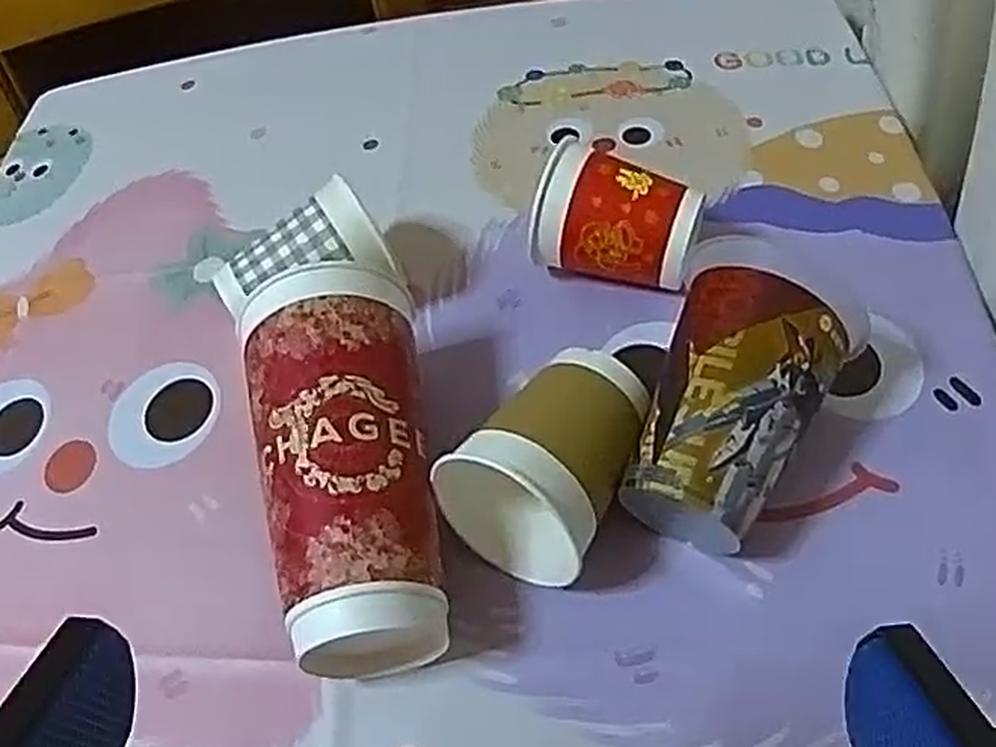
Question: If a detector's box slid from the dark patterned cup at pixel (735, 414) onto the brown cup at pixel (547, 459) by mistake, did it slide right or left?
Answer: left

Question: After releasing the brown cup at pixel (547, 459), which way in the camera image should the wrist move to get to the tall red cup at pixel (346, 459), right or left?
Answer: left

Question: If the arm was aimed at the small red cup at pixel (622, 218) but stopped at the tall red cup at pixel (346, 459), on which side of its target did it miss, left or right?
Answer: left

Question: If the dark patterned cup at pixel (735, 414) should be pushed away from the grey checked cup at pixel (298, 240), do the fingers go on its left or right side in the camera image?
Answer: left

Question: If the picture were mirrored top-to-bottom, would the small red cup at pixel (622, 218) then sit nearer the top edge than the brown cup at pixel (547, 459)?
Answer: no

